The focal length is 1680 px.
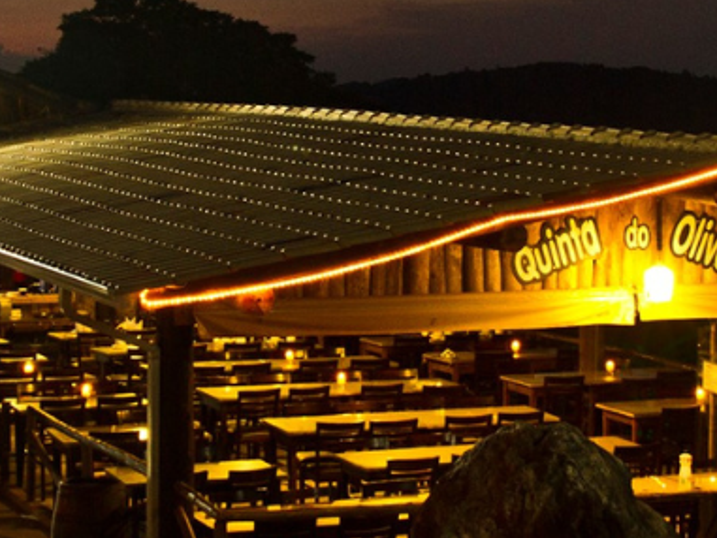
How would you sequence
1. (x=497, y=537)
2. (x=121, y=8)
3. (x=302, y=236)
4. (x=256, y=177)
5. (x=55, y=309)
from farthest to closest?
(x=121, y=8) → (x=55, y=309) → (x=256, y=177) → (x=302, y=236) → (x=497, y=537)

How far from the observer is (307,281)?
899cm

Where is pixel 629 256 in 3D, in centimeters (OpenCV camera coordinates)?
(163, -7, 1054)

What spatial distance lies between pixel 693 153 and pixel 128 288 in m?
3.95

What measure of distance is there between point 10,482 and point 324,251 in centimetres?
574

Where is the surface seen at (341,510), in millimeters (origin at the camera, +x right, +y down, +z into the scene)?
(-92, 1266, 8841)

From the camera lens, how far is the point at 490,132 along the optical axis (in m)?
13.0

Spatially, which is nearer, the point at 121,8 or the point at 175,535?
the point at 175,535

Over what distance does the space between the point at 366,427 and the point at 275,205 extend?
2.35 metres

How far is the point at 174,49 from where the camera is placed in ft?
194

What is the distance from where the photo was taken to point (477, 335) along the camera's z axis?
20.1 m

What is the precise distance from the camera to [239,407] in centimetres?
1367

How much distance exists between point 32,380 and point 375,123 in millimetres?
3794

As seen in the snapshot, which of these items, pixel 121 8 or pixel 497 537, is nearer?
pixel 497 537

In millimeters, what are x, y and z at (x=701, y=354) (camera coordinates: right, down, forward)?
(2757, 701, 14127)

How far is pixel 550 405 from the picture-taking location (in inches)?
591

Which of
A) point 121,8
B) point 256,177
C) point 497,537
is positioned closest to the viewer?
point 497,537

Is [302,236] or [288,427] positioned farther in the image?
[288,427]

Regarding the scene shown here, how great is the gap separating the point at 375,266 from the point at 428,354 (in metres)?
8.50

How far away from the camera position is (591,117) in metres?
74.0

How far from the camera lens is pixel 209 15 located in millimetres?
60576

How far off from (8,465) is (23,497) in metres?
0.69

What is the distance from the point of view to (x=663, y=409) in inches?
550
